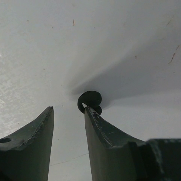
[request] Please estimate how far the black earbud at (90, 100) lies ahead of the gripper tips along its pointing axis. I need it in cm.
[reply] approx. 0.9 centimeters
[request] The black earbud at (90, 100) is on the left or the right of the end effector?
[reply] right
